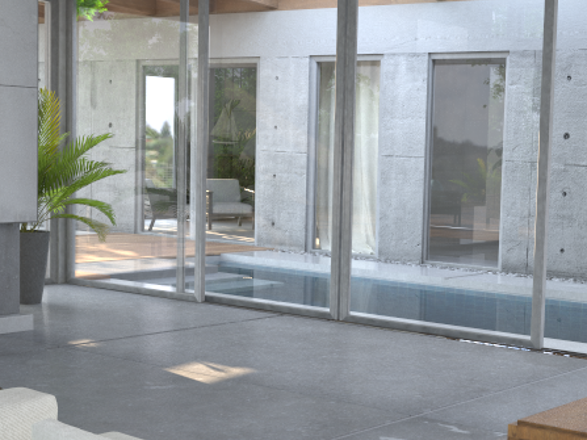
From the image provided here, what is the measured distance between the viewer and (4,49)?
8274 millimetres

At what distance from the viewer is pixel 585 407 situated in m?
4.60

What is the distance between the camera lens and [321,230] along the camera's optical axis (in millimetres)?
9325

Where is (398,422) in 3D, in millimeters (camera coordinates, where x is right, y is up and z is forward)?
(528, -1019, 5822)

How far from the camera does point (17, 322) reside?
8.47 m

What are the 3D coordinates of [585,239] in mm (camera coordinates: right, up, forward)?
(3129, -208, 12270)

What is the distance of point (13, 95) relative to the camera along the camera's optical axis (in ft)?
27.4

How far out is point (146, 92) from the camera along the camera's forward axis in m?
10.5

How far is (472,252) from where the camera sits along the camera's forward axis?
8366 millimetres

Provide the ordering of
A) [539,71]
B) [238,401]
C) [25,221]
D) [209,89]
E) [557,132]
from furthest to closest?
[557,132], [209,89], [25,221], [539,71], [238,401]

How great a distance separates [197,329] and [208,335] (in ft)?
0.99

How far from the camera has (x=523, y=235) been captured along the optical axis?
26.5ft

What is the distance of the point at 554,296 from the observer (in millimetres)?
11439

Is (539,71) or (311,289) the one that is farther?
(311,289)

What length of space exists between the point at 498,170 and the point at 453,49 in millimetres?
957

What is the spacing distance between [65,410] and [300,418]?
3.90 ft

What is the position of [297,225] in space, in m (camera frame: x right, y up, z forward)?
(0.04, -0.04, 9.49)

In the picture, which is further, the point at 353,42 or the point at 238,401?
the point at 353,42

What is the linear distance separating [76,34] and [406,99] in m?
3.78

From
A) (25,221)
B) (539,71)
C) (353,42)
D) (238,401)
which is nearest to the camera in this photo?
(238,401)

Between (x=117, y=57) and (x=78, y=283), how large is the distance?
7.05ft

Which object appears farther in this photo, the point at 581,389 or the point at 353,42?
the point at 353,42

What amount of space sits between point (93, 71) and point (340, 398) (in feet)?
18.2
